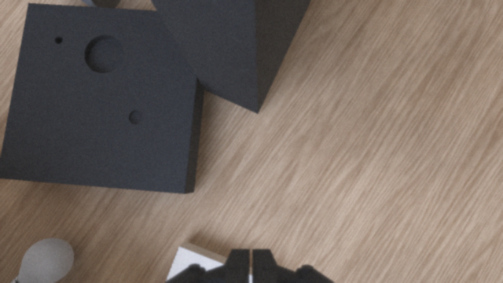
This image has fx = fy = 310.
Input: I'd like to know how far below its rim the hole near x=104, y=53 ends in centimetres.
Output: 0.7
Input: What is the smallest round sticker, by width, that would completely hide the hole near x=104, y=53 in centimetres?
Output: 3.3
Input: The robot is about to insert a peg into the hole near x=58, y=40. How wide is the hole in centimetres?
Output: 0.7
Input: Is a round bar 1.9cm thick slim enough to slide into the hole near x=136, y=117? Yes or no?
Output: No
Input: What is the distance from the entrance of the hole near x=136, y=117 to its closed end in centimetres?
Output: 0.3
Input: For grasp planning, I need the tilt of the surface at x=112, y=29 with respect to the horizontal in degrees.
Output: 0
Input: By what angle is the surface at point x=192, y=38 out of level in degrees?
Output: 90
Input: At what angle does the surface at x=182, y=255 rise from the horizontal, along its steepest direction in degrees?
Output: 0
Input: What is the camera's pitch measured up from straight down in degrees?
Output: 7
